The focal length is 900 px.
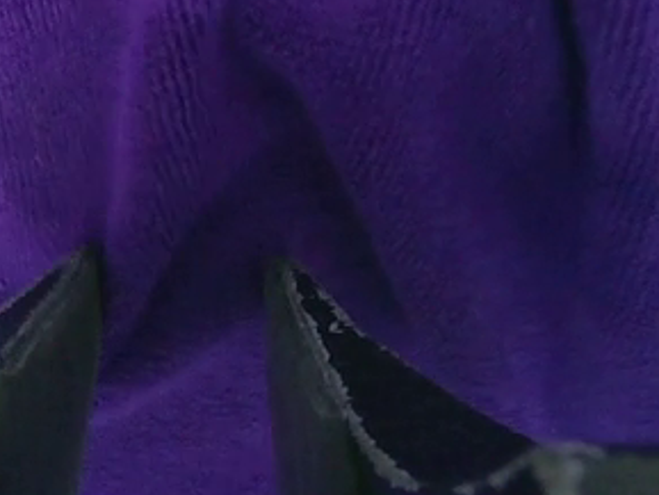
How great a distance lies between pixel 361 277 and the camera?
0.519 ft

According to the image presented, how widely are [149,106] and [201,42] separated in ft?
0.04

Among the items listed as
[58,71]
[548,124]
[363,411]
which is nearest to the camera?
[363,411]

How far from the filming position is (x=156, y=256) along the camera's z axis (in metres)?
0.14

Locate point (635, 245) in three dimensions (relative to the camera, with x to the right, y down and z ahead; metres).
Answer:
(0.054, -0.001, 0.167)

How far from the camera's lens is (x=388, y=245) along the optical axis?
0.15 meters

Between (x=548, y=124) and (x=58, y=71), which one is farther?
(x=548, y=124)

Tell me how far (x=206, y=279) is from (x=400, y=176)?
36 millimetres

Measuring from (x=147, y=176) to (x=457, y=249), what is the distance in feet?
0.18

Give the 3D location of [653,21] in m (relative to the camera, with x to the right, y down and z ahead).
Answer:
(0.050, -0.035, 0.143)

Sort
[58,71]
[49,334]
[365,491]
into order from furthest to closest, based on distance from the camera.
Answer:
[58,71], [49,334], [365,491]

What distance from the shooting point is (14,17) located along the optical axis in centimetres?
12.2

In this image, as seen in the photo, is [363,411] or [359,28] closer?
[363,411]

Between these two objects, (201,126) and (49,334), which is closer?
(49,334)

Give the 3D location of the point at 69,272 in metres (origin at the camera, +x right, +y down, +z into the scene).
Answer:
(-0.038, 0.004, 0.129)

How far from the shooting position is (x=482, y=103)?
146 mm

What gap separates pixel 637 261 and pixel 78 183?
3.92 inches

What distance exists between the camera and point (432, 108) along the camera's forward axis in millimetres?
143

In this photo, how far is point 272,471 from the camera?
0.18 m

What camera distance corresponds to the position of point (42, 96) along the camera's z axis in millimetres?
129

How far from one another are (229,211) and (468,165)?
0.132 feet

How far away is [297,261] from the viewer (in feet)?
0.50

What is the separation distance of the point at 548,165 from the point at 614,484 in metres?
0.13
